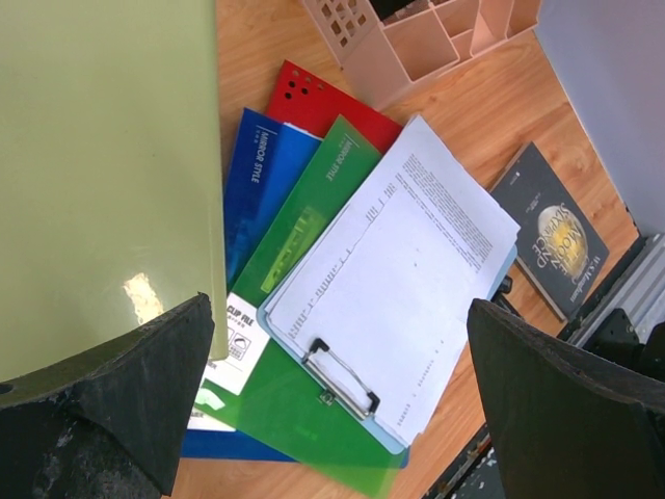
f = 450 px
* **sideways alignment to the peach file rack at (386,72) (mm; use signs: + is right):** +45
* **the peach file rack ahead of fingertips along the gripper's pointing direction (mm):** 369
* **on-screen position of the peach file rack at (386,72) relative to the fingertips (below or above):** above
